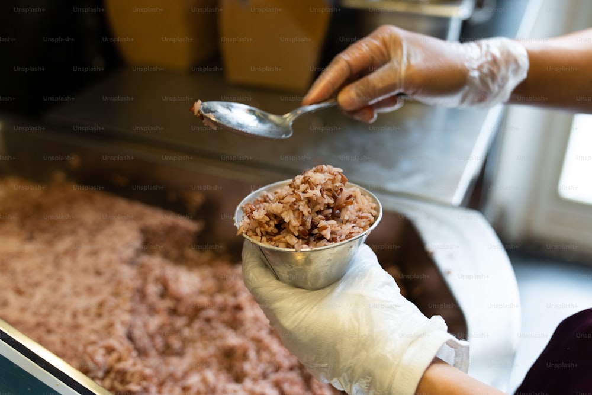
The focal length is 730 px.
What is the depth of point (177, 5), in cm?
81.8
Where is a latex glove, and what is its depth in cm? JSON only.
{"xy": [420, 73], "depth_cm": 60.2}
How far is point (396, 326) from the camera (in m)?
0.455
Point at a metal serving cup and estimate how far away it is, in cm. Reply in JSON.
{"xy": [311, 258], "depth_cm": 44.6}
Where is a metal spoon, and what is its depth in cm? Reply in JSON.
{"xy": [251, 118], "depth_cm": 55.4}
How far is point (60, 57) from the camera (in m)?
0.857
